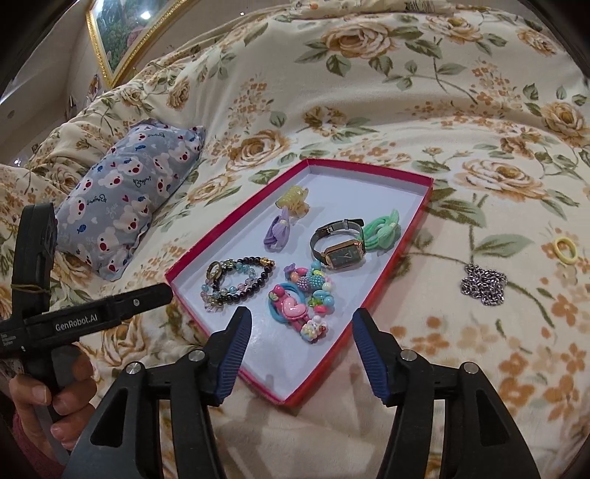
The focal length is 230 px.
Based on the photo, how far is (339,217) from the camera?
0.897ft

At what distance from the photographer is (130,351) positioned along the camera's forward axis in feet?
0.81

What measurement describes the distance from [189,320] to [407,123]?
1.816 ft

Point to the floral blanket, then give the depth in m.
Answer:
(368, 93), 0.409 m

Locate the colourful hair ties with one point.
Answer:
(298,300)

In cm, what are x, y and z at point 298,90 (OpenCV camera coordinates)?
(-0.3, -40.0, 45.6)

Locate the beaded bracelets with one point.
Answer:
(235, 282)

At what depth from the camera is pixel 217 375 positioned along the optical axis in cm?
7.0

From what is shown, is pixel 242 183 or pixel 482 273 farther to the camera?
pixel 242 183

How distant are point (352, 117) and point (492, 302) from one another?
1.602 feet

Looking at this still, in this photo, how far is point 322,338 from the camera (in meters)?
0.17

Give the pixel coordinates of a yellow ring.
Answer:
(566,250)

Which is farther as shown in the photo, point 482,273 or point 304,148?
point 304,148

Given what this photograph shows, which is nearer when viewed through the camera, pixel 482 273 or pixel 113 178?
pixel 482 273

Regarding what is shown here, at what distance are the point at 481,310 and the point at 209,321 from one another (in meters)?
0.25

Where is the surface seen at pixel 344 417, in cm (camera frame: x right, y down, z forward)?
(3.0, 10.9, 12.1)

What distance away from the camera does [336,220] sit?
25.1 cm

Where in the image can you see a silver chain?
(483, 282)

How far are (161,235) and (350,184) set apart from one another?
0.43m

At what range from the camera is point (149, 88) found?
0.58 m

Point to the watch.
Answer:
(337, 244)

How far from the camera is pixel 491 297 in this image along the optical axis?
0.454 ft

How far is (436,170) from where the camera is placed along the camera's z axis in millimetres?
283
